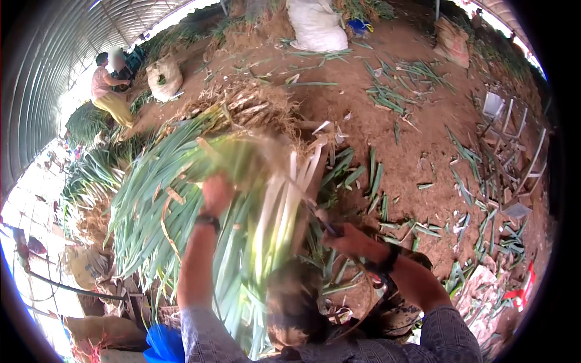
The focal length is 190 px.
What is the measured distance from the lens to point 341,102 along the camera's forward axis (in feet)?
3.895

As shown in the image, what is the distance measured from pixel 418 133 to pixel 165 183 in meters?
1.387

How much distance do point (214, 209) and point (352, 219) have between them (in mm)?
676

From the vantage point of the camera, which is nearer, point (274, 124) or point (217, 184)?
point (217, 184)

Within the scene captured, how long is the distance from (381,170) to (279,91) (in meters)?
0.668

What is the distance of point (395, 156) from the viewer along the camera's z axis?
0.902m

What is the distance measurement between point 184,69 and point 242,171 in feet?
9.358

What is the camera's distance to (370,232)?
0.781 m

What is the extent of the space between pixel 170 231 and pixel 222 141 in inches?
14.18

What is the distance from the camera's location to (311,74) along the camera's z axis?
4.544ft

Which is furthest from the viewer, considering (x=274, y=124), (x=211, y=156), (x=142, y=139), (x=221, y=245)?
(x=142, y=139)

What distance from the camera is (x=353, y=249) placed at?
1.176ft

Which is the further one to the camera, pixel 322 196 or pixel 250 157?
pixel 322 196

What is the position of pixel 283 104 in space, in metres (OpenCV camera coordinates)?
(0.023, -0.313, 0.799)

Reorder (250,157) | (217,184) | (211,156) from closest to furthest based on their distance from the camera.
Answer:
(217,184), (211,156), (250,157)

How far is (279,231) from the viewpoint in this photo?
1.865ft

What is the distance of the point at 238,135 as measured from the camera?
643 mm

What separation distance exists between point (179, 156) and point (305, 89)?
1065 millimetres

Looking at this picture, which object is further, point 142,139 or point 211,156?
point 142,139

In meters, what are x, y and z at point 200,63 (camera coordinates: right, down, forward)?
(-1.260, -1.778, 2.409)

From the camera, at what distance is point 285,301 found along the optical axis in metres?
0.374

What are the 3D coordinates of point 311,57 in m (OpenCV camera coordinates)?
(0.321, -1.132, 1.519)

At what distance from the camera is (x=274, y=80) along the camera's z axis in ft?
4.862
